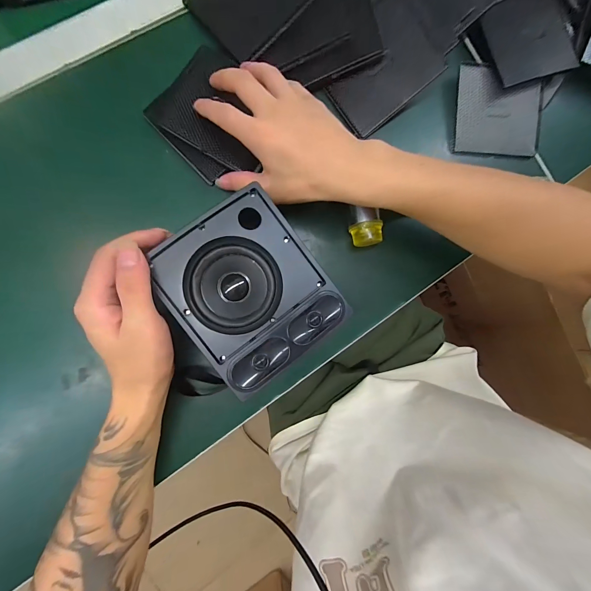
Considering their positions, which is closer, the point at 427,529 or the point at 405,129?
the point at 427,529

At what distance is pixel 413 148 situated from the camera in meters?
0.390

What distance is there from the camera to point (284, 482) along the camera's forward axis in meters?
0.486

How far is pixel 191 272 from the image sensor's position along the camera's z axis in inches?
9.47

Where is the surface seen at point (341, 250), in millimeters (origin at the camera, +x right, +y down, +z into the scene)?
(52, -51, 337)

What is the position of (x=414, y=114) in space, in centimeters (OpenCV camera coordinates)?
(15.1, -23.0, 37.7)

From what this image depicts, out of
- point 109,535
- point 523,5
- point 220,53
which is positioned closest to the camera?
point 109,535

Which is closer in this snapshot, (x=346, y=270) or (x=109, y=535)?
(x=109, y=535)

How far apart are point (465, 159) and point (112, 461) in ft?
1.568

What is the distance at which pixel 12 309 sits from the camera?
45.0 centimetres

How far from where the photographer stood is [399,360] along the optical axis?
47.0 cm

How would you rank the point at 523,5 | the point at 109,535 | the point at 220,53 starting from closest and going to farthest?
the point at 109,535 < the point at 220,53 < the point at 523,5

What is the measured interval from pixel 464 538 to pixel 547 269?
233mm

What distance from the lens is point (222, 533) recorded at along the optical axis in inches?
39.03

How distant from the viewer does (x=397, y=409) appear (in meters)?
0.392

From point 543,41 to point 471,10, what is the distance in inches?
4.17

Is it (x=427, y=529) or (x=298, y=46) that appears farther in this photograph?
(x=298, y=46)

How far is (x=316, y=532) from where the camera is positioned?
308 mm

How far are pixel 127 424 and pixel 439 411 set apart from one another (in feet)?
1.096

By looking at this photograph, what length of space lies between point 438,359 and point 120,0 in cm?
59.5

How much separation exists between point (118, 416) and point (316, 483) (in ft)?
0.779

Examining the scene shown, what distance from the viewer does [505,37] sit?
1.149ft

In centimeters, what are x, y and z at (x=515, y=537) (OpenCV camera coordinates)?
(16.2, 17.8, 21.8)
